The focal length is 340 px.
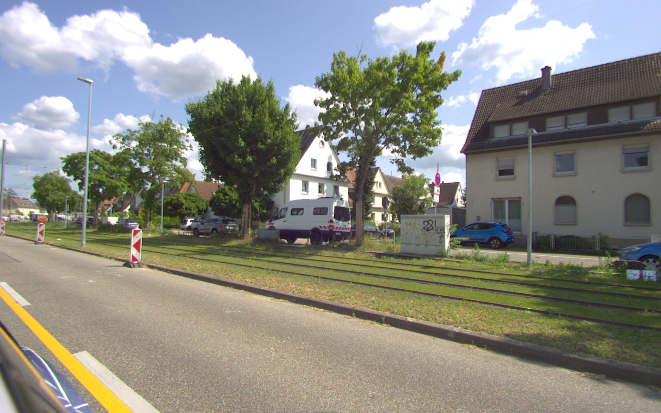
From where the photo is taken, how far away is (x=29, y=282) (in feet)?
24.9

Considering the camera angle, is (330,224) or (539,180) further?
(539,180)

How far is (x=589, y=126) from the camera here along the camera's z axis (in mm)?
21171

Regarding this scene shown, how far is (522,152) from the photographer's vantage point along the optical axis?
2294 cm

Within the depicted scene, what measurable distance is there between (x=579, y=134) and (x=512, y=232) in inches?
276

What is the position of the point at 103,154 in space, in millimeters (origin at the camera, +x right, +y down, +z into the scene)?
(-30406, -6842, 46956)

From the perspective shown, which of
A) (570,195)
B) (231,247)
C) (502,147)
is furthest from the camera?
(502,147)

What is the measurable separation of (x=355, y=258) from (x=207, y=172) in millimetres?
13573

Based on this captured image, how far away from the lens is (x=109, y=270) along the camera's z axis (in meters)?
10.1

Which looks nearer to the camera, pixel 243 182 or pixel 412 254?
pixel 412 254

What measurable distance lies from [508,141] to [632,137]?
637 centimetres

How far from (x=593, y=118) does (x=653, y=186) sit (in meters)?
5.04

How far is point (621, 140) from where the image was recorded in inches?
775

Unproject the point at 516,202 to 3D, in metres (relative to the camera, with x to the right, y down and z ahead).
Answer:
(13.09, -0.18, 23.46)

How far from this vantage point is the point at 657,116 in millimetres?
19243

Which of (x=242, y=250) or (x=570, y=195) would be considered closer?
(x=242, y=250)

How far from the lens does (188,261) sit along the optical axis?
40.4 feet

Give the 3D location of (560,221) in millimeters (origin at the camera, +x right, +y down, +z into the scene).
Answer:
(14762, 1010, 21521)

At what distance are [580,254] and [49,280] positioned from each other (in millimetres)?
21530

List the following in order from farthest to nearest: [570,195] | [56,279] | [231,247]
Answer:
[570,195], [231,247], [56,279]

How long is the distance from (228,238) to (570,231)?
2227 cm

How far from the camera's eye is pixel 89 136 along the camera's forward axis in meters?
18.3

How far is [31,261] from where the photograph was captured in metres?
11.8
